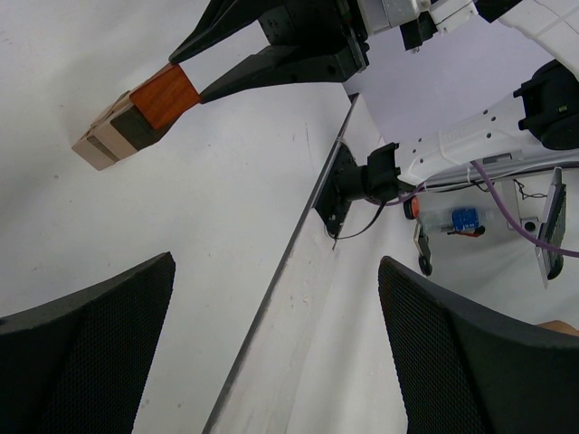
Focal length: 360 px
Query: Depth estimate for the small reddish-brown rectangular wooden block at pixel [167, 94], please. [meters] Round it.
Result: 0.25 meters
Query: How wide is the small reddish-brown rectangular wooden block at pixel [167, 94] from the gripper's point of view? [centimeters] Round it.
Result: 4 centimeters
